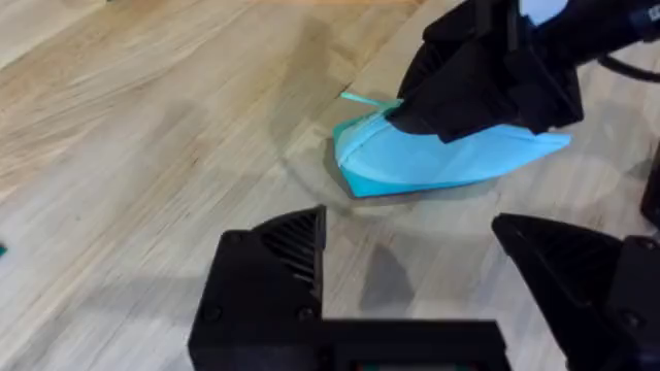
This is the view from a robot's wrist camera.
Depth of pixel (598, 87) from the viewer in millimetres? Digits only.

538

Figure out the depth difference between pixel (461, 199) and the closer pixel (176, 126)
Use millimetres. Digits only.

59

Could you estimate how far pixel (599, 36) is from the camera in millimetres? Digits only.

193

